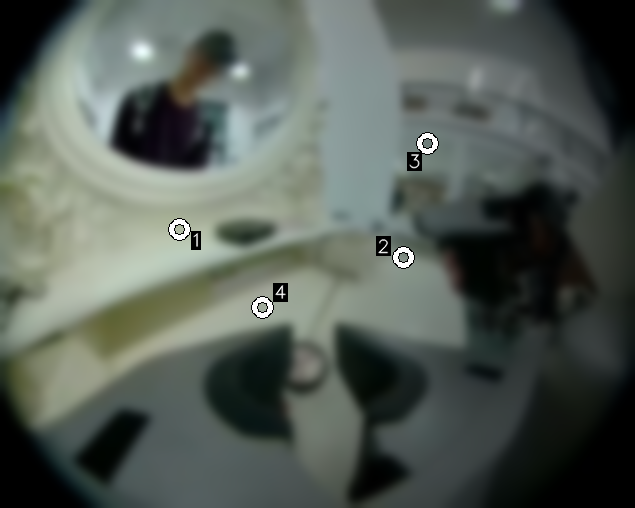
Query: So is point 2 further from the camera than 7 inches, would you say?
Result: Yes.
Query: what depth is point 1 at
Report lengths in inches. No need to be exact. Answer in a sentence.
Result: From where the picture was taken, point 1 is about 7 inches away.
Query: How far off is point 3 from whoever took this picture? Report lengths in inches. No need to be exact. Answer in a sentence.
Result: The range from the camera to point 3 is 96 inches.
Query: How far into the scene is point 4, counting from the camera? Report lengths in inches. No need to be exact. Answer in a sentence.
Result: Looking through the camera, point 4 is about 8 inches away.
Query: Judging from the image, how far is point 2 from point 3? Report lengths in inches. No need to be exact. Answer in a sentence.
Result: The distance of point 2 from point 3 is about 150 inches.
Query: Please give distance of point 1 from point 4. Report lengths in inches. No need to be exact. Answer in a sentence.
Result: The vector from point 1 to point 4 has a length of 7 inches.
